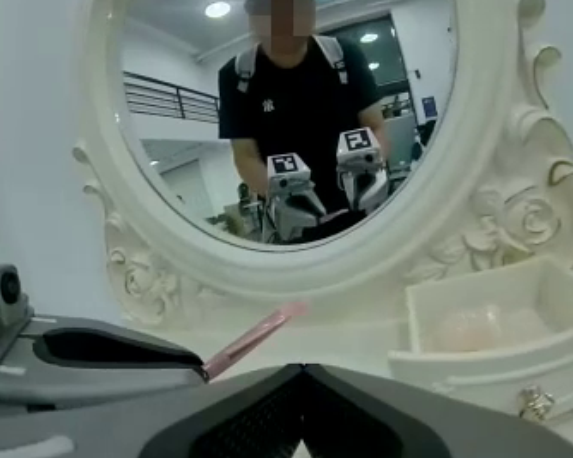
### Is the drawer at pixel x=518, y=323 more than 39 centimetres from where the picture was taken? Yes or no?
no

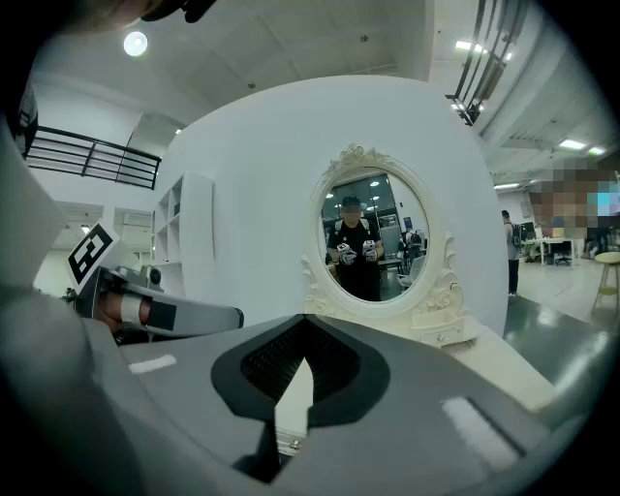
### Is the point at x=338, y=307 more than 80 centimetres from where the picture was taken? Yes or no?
no

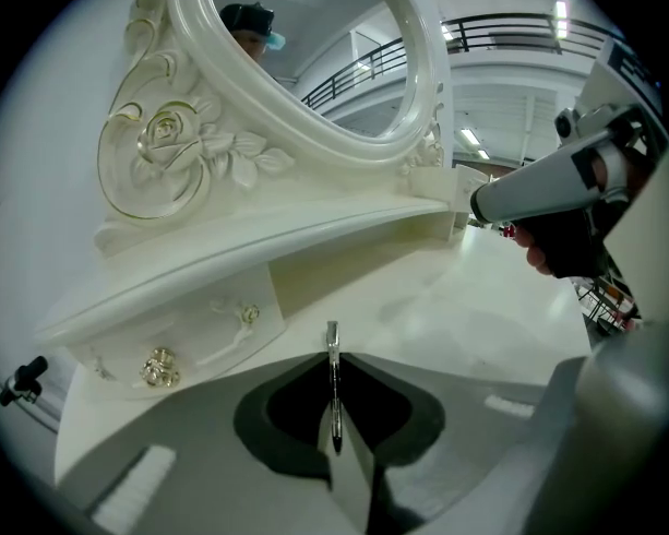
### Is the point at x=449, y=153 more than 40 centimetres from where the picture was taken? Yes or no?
yes

